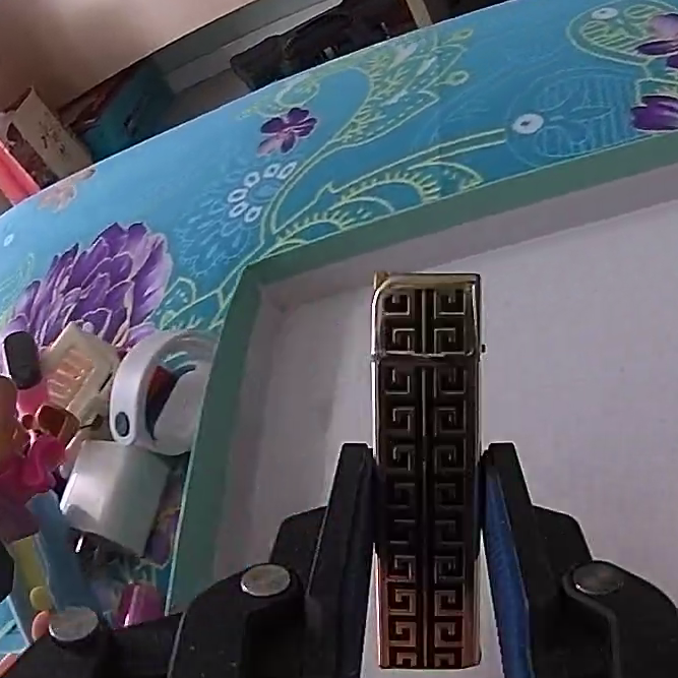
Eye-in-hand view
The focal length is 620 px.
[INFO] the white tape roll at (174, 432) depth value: 23.7 cm
